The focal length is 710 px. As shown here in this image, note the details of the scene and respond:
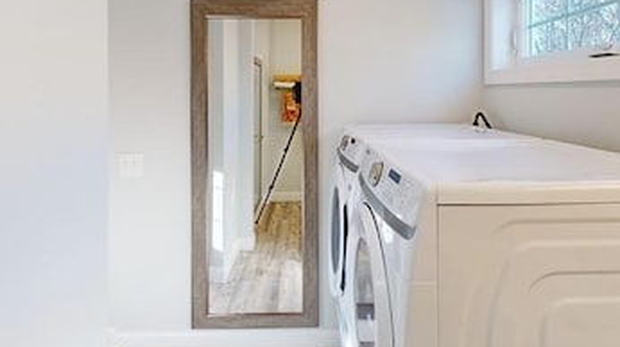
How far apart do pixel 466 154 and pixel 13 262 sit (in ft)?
3.80

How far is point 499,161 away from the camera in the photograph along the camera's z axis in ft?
5.61

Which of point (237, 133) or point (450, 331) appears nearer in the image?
point (450, 331)

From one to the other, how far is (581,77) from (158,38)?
211 centimetres

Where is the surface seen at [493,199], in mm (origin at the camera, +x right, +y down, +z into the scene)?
(337, 48, 1296)

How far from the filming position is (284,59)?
3.71 m

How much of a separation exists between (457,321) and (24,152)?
1024 millimetres

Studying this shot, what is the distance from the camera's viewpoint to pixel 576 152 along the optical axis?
194 cm

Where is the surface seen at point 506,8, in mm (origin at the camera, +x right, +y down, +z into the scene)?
(950, -800, 3460)

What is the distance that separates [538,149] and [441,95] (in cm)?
165

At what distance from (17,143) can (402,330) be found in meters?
0.94

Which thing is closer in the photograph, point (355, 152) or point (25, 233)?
point (25, 233)

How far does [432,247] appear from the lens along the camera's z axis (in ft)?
4.22

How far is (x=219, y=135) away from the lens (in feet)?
12.2

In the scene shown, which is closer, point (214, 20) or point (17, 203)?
point (17, 203)

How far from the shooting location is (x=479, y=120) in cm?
361

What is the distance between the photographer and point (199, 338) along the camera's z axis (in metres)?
3.68

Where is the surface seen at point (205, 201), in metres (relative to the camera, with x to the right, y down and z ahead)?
(-0.54, 0.15, 3.67)

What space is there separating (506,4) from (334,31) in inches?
33.5

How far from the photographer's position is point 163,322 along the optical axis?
3697 millimetres

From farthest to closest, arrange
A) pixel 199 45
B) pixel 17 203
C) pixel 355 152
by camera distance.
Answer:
pixel 199 45
pixel 355 152
pixel 17 203

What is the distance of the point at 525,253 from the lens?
1300mm

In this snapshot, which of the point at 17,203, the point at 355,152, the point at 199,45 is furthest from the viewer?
the point at 199,45
